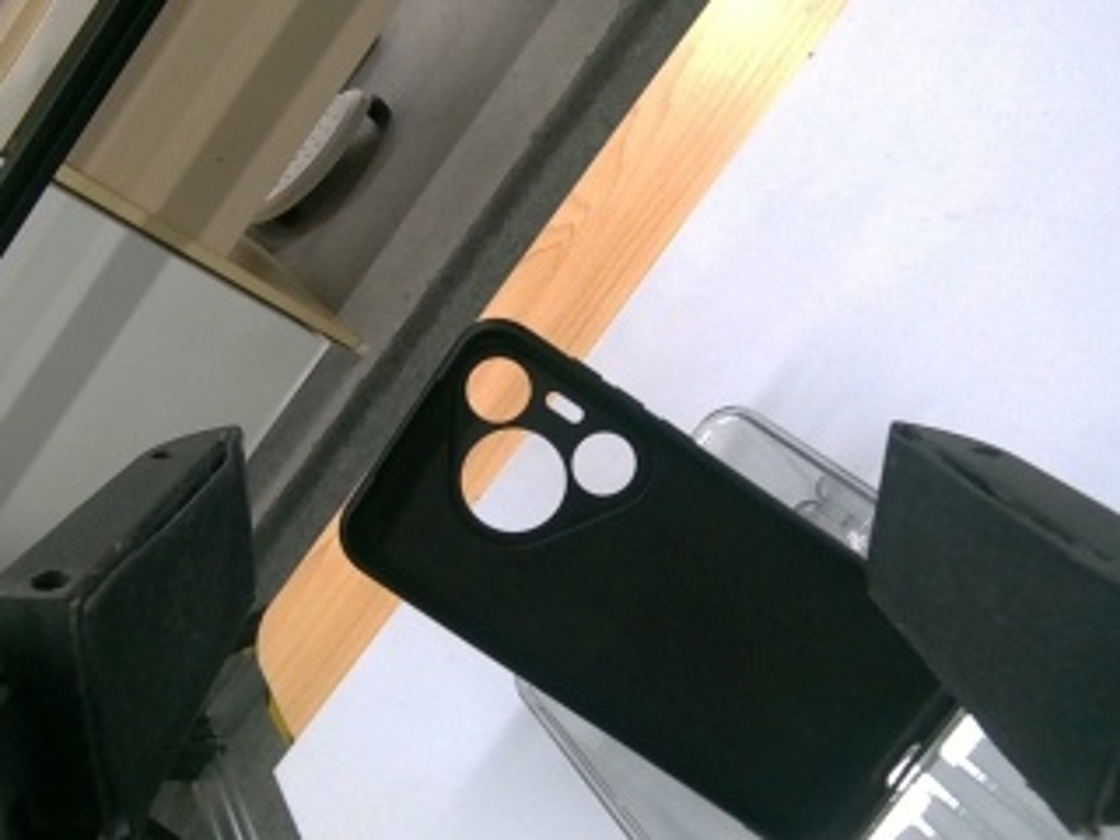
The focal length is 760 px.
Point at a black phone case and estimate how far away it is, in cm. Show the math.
Position in the image: (673, 607)
Edges: (407, 424), (905, 756)
Size in pixels = √((905 − 407)² + (756 − 424)²) = 599 px
True size ≈ 16.5 cm
Depth = focal length × true size / size in pixels = 760 × 16.5 / 599 = 20.9 cm
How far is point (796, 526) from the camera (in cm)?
20.3
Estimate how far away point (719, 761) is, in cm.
21.2
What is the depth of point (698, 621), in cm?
20.8
